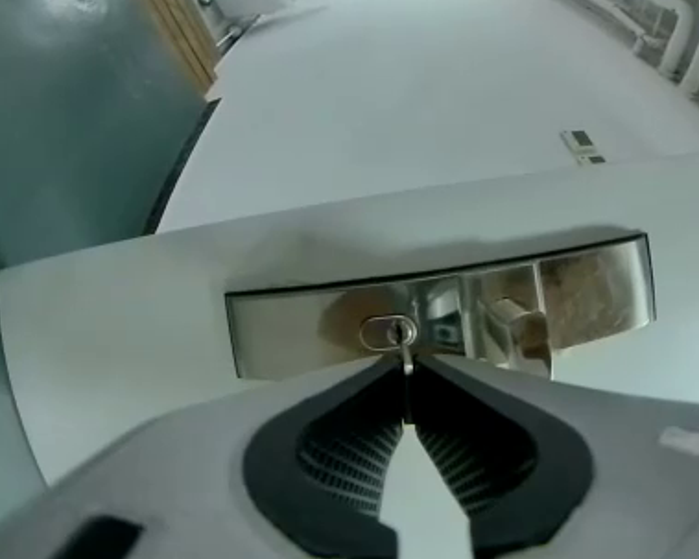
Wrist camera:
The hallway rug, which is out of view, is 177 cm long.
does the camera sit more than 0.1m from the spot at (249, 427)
no

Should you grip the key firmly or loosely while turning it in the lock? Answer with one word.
Firmly

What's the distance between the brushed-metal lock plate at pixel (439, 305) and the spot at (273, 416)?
roughly 0.138m

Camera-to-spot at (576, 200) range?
roughly 0.171m

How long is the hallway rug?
177 cm long

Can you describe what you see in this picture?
Your black gripper fingers are holding a small key at the lock of a white door, with a shiny metal plate and handle, and a white wall behind.

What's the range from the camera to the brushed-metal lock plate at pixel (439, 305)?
roughly 0.185m

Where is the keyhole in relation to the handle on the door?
The keyhole is next to the handle, on the same metal plate.

